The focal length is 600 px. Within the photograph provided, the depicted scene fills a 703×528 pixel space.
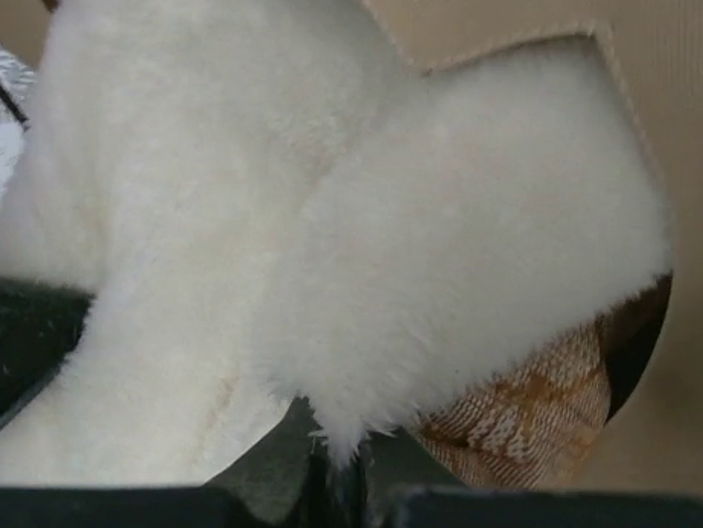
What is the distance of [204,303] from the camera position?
0.569ft

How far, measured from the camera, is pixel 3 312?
17.7 cm

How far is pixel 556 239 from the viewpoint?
0.416ft

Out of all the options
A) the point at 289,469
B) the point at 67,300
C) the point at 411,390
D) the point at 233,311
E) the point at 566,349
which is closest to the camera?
the point at 289,469

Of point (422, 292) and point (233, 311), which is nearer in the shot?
point (422, 292)

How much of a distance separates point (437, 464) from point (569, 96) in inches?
3.29

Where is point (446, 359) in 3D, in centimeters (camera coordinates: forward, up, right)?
(11.9, -1.9, 1.9)

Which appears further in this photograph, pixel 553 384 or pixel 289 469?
pixel 553 384

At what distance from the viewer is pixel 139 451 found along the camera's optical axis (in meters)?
0.17

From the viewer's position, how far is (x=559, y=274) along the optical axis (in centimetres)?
12.7

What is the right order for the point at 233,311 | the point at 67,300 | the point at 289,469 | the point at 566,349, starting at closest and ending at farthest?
the point at 289,469, the point at 566,349, the point at 233,311, the point at 67,300

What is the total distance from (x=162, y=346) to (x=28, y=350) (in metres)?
0.05

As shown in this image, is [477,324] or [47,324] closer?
[477,324]

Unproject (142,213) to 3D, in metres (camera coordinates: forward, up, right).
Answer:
(0.180, 0.015, -0.063)

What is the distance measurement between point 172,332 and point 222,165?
0.05 metres

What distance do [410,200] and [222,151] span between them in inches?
2.75

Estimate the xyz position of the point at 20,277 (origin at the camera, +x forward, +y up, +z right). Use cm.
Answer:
(19.6, -0.5, -11.0)

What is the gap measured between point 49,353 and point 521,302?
5.86 inches

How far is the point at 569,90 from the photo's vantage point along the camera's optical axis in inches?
5.01

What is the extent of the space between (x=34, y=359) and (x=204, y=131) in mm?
90

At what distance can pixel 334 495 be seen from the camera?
0.08 meters

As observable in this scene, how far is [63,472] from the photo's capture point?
18.3cm

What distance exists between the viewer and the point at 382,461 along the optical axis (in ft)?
0.28
